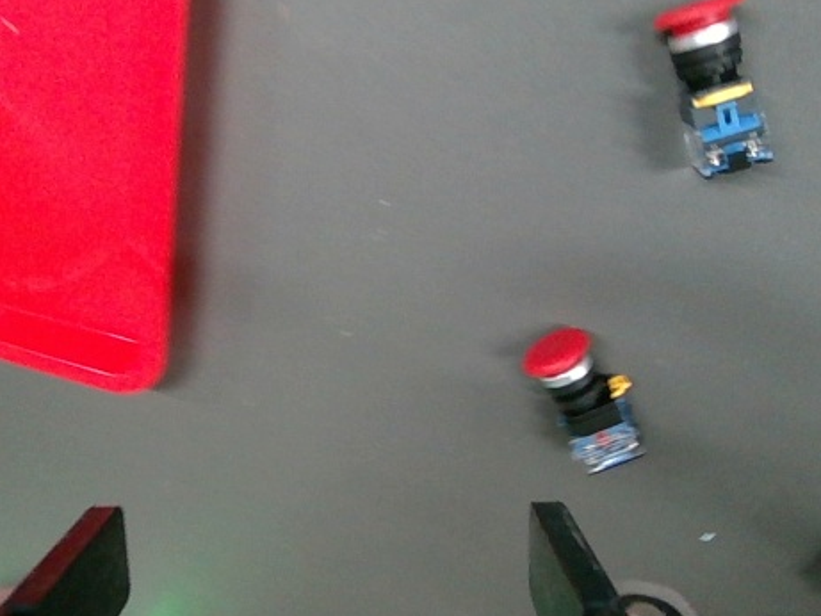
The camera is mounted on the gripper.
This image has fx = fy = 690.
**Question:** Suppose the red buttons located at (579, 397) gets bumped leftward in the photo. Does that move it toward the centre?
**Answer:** Yes

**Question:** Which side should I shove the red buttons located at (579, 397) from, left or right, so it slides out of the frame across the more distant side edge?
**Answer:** Right

